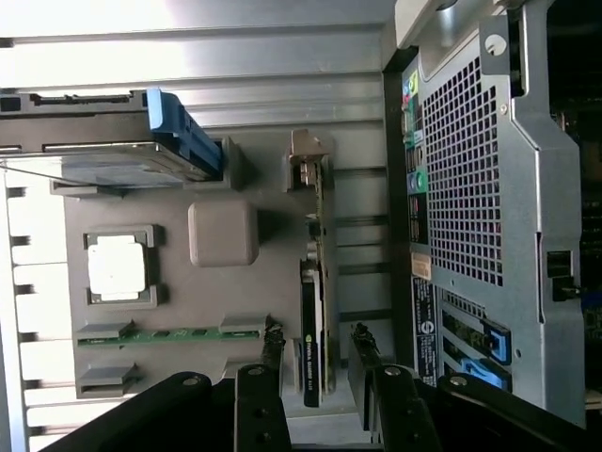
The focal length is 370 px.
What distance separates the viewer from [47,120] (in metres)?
0.147

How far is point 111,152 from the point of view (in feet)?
0.511

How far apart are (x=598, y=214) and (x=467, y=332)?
6.55 inches

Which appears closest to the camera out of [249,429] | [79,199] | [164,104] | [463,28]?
[249,429]

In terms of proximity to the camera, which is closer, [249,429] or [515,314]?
[249,429]

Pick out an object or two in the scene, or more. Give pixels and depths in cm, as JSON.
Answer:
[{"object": "thin flat black gpu card", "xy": [310, 373], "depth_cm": 23.2}]

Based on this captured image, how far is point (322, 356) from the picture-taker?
9.06 inches

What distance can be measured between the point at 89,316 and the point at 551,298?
1.019 feet

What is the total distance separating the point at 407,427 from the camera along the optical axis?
0.078 m

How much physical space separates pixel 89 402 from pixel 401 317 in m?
0.269

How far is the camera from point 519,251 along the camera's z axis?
154 millimetres

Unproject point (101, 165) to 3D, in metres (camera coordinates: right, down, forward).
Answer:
(-0.099, -0.032, 0.183)

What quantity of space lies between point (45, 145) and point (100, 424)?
11.9cm

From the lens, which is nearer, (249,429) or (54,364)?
(249,429)

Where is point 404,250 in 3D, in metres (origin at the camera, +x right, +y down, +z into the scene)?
(0.083, 0.016, 0.293)

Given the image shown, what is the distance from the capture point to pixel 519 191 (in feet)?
0.498

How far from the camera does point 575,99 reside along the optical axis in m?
0.290

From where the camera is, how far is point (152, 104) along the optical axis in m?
0.140
